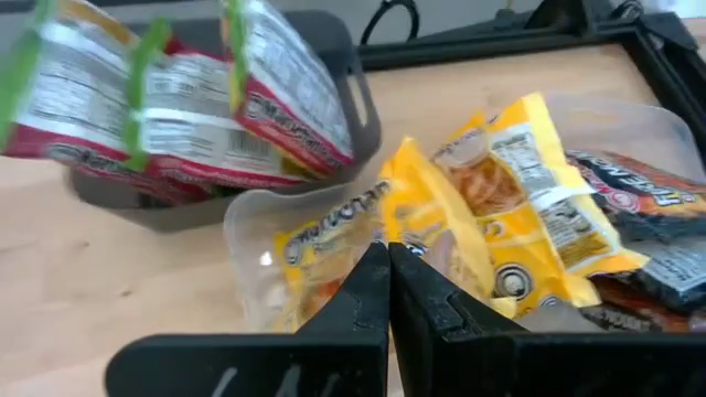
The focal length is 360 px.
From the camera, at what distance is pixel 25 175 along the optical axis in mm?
277

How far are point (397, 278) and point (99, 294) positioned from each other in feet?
0.865

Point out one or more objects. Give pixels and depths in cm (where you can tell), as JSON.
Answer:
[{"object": "yellow noodle packets", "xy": [519, 210], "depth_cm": 19.7}, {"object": "clear plastic tub", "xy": [259, 238]}, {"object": "green-edged packets", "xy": [166, 121], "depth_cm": 22.6}]

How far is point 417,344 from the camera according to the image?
7.1cm

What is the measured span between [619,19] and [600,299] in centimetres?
39.4

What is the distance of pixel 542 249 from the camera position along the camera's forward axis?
0.622 feet

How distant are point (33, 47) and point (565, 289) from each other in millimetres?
311

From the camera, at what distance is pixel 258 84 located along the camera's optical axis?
0.200m

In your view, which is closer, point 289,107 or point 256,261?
point 289,107

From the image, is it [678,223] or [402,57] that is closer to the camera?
[678,223]

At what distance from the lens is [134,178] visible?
0.713ft

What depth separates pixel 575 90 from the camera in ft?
1.331

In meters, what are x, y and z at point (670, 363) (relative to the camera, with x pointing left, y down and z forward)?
(-0.032, 0.016, 0.036)

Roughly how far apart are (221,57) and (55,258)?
0.193m

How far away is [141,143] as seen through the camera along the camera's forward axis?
0.711 ft

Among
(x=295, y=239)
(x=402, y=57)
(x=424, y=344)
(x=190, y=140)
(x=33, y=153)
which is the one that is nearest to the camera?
(x=424, y=344)

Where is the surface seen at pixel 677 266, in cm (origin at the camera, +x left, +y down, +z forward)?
(-19.8, 4.0, 21.7)

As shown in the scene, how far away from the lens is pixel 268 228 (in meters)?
0.289
